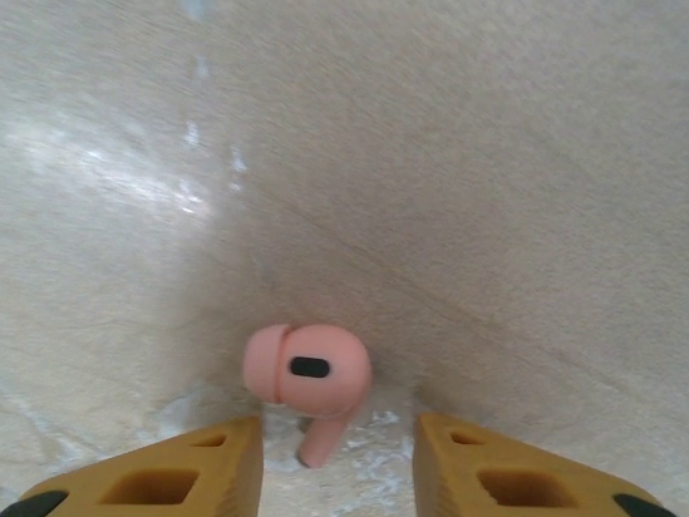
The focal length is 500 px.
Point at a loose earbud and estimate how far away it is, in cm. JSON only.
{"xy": [308, 372], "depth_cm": 8.2}
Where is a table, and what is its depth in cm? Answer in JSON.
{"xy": [540, 149], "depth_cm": 7.4}
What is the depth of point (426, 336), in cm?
8.9
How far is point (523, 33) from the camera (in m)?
0.068
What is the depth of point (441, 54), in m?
0.069
